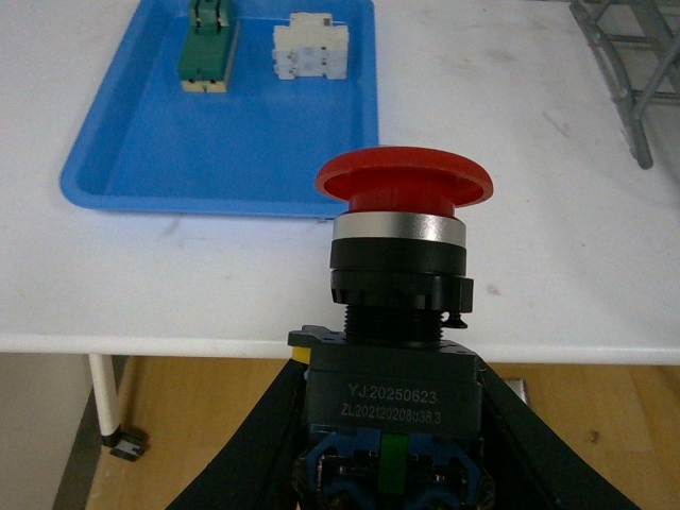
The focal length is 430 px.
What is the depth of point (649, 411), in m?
0.988
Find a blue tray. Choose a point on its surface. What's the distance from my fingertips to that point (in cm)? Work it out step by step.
Where the fingertips would meet: pixel (377, 351), depth: about 10.2 cm
Blue tray: pixel (159, 148), depth: about 39.4 cm
Forward = object depth - fingertip depth = 39.4 - 10.2 = 29.2 cm
Right of the fingertips: about -17.7 cm
Down from the fingertips: about -12.7 cm
Total distance = sqrt(forward^2 + right^2 + down^2) = sqrt(29.2^2 + (-17.7)^2 + (-12.7)^2) = 36.4 cm
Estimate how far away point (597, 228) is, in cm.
37.1
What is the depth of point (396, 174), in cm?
8.0
